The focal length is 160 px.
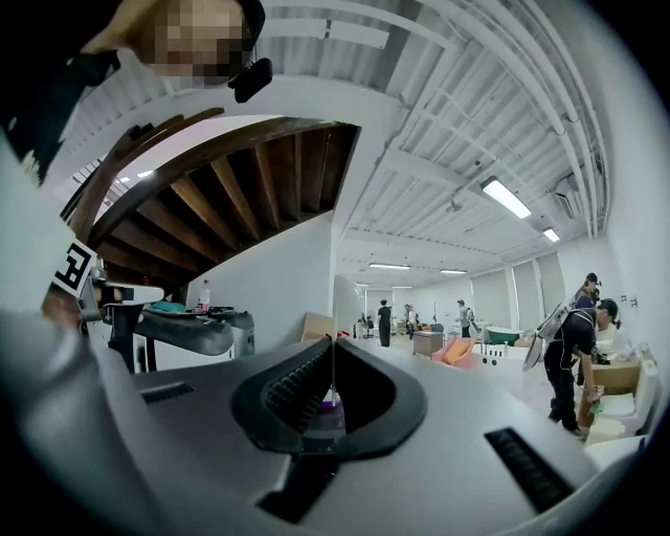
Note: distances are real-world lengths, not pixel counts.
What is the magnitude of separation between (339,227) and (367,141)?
4.523ft

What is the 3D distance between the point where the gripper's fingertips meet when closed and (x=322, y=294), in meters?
1.815

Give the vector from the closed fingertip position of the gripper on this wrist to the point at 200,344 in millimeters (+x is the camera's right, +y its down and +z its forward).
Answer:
(-546, 277, 379)

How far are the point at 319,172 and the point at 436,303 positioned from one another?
535.9cm

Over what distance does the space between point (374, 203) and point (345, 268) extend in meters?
2.494

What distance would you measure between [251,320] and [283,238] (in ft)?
3.338

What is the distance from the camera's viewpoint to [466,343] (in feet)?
7.563

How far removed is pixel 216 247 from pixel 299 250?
3.185ft

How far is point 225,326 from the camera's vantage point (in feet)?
2.190

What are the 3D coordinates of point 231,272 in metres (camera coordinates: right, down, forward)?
(-1.205, 0.100, 1.633)

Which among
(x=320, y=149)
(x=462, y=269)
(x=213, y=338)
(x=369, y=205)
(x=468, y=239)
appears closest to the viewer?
(x=213, y=338)

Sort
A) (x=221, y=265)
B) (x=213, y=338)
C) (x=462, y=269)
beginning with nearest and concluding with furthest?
(x=213, y=338)
(x=221, y=265)
(x=462, y=269)

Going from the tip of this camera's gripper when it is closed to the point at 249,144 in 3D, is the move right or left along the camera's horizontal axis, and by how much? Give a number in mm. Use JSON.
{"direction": "left", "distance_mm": 483}

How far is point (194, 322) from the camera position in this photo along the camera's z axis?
55.4cm

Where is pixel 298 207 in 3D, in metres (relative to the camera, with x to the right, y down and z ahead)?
(-0.416, -0.621, 1.672)

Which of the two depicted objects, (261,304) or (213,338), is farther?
(261,304)

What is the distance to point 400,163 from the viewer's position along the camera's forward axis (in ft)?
3.995

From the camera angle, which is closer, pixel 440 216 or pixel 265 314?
pixel 265 314

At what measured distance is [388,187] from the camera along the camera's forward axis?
1796 millimetres

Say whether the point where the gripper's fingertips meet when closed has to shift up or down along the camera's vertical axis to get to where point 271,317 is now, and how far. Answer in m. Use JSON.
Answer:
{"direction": "down", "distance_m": 0.553}

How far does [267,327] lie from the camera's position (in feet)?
5.349

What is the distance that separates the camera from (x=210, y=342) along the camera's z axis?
53.3cm

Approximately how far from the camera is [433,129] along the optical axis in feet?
3.237

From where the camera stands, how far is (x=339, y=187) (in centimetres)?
169.0

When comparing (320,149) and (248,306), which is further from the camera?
(248,306)

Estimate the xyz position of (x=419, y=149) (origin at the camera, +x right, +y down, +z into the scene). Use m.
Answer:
(0.785, -1.093, 1.215)

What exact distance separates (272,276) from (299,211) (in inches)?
32.41
